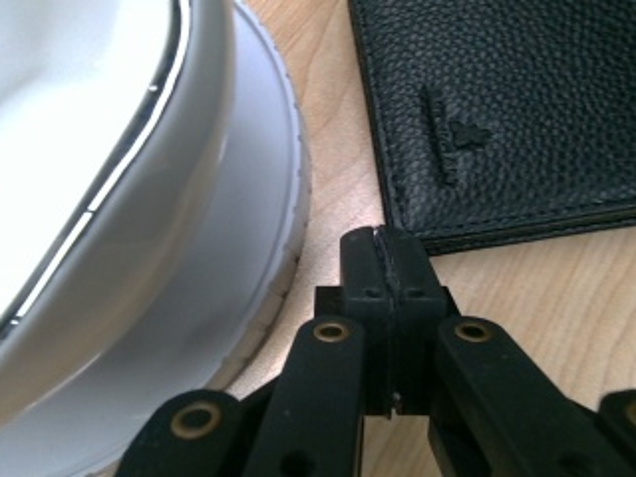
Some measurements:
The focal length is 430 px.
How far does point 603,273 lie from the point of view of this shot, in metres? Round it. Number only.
0.11

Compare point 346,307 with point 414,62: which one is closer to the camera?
point 346,307

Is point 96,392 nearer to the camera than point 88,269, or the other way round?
point 88,269

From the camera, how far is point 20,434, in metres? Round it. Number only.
0.11

